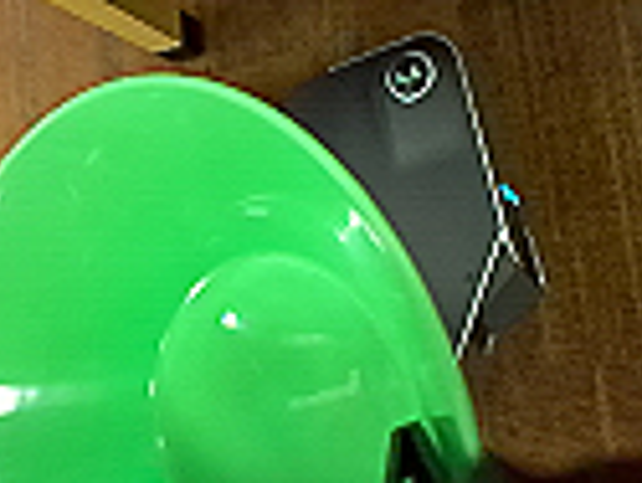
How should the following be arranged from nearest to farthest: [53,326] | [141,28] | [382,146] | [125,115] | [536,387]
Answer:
[125,115], [53,326], [382,146], [536,387], [141,28]

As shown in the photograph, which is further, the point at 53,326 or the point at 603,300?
the point at 603,300

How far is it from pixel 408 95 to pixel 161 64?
0.778 metres

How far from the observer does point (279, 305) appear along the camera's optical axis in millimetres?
182

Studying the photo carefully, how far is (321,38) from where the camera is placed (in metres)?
0.879

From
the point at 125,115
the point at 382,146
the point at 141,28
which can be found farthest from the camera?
the point at 141,28

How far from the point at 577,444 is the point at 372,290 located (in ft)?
2.321

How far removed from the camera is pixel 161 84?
156 millimetres

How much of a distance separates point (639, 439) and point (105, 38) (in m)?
1.357

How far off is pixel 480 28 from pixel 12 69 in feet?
4.139

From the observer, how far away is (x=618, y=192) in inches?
25.39

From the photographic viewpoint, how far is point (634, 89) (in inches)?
24.97

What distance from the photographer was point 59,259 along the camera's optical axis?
18.8 centimetres

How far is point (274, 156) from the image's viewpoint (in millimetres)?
156

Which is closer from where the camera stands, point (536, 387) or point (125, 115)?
point (125, 115)

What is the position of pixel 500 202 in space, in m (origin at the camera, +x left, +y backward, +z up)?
(-0.179, -0.448, 0.038)

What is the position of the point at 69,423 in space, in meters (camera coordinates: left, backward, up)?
(0.096, -0.187, -0.070)

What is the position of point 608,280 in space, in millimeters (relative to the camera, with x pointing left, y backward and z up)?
(-425, -653, -57)

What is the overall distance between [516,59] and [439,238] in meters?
0.415

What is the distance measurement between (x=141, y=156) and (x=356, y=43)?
0.755 m

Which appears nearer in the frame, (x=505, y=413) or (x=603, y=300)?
(x=603, y=300)

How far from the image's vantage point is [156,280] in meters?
0.194

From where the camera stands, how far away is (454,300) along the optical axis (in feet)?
1.482
